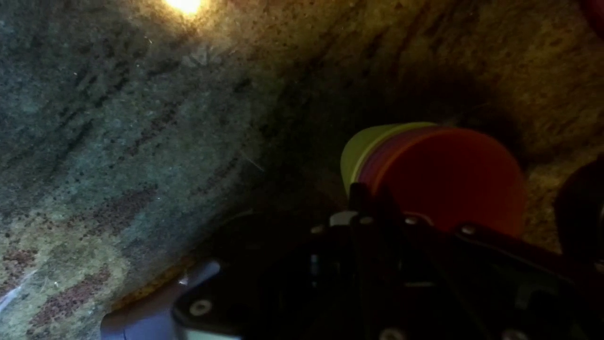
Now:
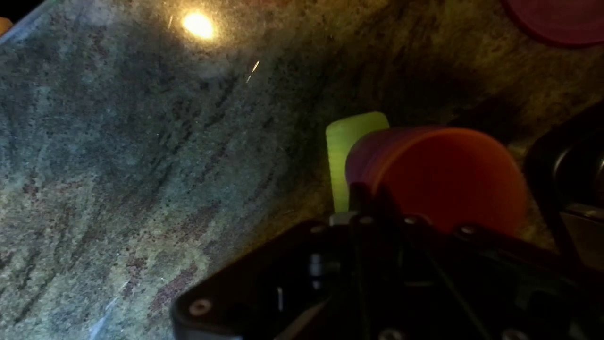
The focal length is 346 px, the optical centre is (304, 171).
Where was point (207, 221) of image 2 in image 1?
[134, 211]
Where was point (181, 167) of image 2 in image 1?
[105, 129]
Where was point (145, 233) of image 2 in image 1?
[38, 216]
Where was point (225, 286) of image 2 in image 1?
on the gripper
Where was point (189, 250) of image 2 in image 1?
[101, 249]
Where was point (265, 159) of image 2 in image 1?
[230, 137]
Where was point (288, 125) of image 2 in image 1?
[269, 95]
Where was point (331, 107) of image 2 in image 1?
[333, 81]
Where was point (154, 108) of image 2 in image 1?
[75, 33]
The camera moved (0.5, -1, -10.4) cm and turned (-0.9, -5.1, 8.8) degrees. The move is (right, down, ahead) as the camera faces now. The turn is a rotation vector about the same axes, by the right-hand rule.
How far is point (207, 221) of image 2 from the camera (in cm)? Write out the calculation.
Same point in image 1: (134, 211)
Lens distortion: small
With the camera's turn undone = (134, 211) rotated by (0.9, 5.1, -8.8) degrees = (178, 226)
Shift in x = 178 − 207 = -29 px
Pixels from centre = 178 − 304 = -126 px
Depth = (focal length × move right − pixels from centre × move ahead) ÷ shift = (346 × 0.5 − (-126) × (-10.4)) ÷ (-29) = (173 − 1310.4) ÷ (-29) = -1137.4 ÷ (-29) = 39.2 cm
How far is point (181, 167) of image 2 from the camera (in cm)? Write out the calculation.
Same point in image 1: (105, 129)
Lens distortion: small
With the camera's turn undone = (105, 129) rotated by (0.9, 5.1, -8.8) degrees = (140, 153)
Shift in x = 140 − 181 = -41 px
Pixels from centre = 140 − 304 = -164 px
Depth = (focal length × move right − pixels from centre × move ahead) ÷ shift = (346 × 0.5 − (-164) × (-10.4)) ÷ (-41) = (173 − 1705.6) ÷ (-41) = -1532.6 ÷ (-41) = 37.4 cm
